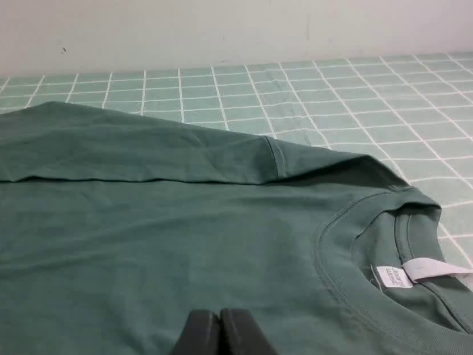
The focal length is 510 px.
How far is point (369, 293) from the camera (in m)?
0.345
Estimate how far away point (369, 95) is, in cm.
62.6
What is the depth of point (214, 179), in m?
0.478
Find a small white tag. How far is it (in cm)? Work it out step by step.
Position in the image: (394, 280)
Edge pixels: (380, 277), (408, 277)
Span in the image = 408 - 380 = 28 px
Actual span: about 1.9 cm
Depth = focal length * actual span / span in the image = 510 * 1.9 / 28 = 34.6 cm
